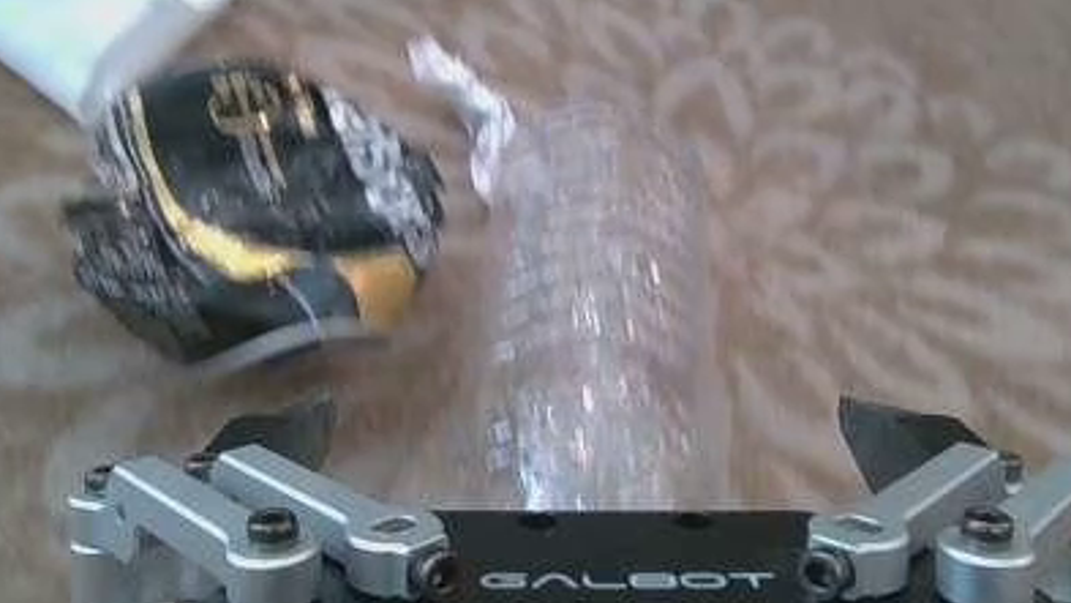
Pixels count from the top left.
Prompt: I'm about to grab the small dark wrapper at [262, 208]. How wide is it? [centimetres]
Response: 9.3

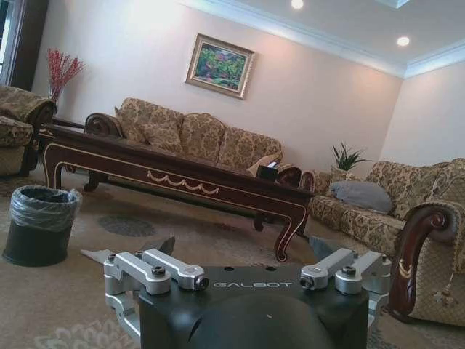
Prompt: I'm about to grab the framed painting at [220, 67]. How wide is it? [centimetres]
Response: 77.4

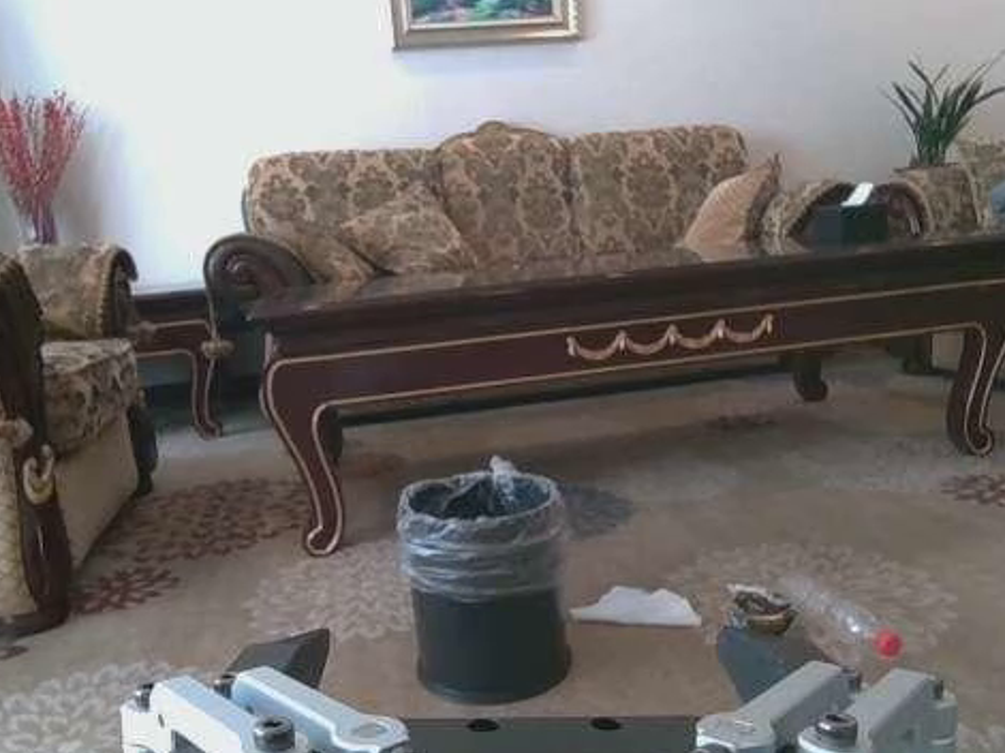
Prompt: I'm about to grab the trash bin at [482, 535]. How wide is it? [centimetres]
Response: 19.6

